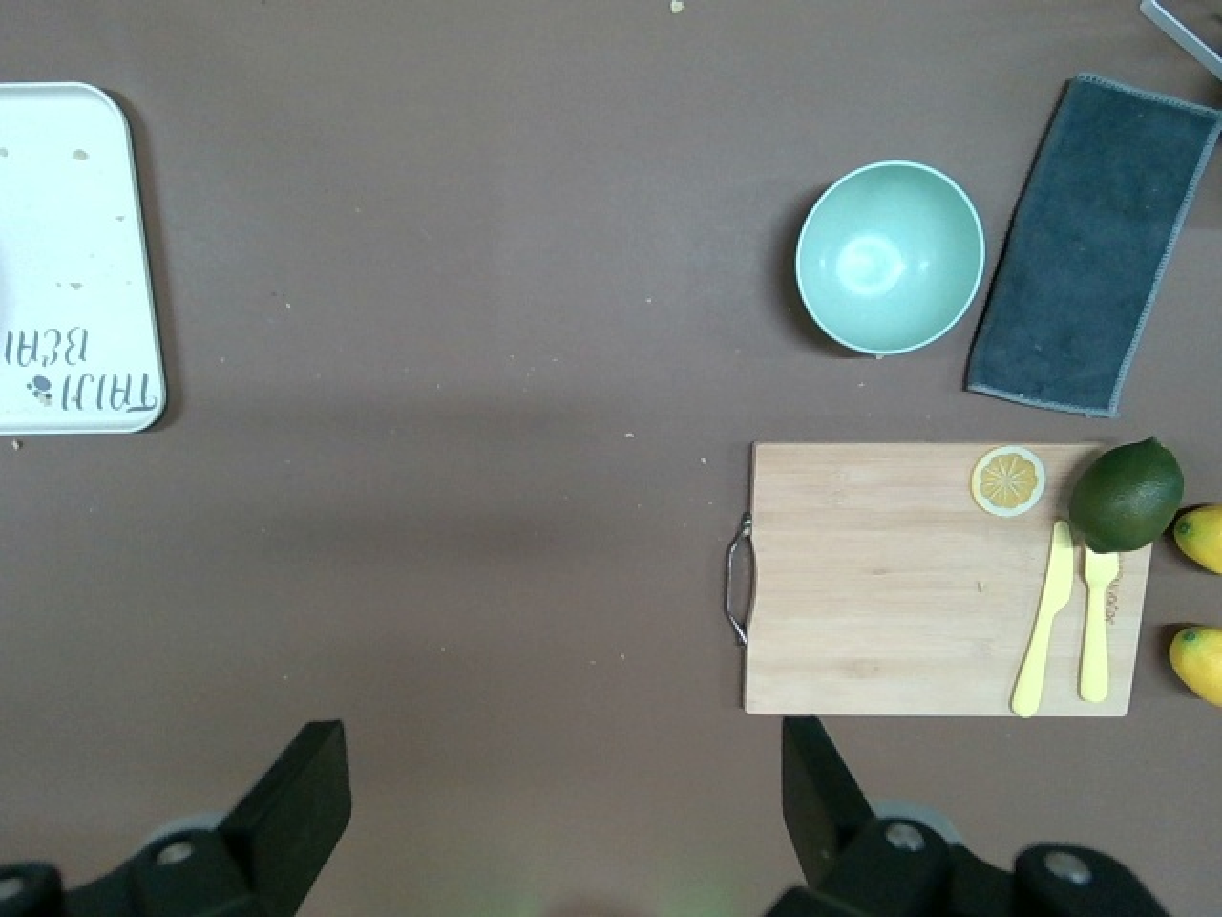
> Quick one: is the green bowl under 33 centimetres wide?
Yes.
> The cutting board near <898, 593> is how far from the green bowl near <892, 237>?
Roughly 28.4 centimetres in a straight line.
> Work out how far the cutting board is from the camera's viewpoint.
Maybe 61.0 centimetres.
